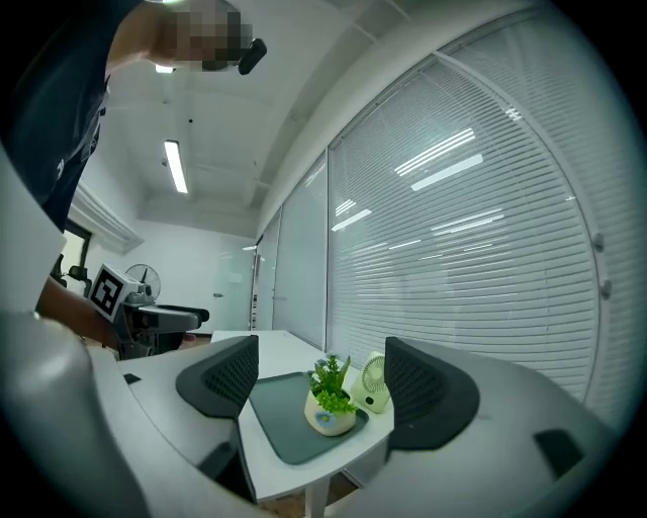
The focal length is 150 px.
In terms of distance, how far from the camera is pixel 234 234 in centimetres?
244.9

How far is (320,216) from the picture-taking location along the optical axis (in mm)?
938

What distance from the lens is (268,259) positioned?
176.1 cm

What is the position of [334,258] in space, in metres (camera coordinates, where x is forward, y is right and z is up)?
(0.757, 0.049, -0.001)

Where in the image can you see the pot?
(330, 417)

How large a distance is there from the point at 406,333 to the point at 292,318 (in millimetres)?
829

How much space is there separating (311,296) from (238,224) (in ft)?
7.750

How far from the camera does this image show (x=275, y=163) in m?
1.910

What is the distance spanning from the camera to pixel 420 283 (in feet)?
1.277

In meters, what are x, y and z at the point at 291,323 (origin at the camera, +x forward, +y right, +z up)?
(1.042, -0.234, -0.468)

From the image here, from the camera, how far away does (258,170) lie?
6.479 feet

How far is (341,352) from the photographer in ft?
1.982

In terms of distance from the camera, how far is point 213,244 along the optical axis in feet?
7.273

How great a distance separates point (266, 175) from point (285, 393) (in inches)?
99.02

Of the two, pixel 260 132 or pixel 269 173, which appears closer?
pixel 260 132

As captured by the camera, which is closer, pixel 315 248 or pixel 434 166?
pixel 434 166

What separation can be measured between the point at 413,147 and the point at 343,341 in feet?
2.710

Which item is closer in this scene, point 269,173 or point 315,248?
point 315,248
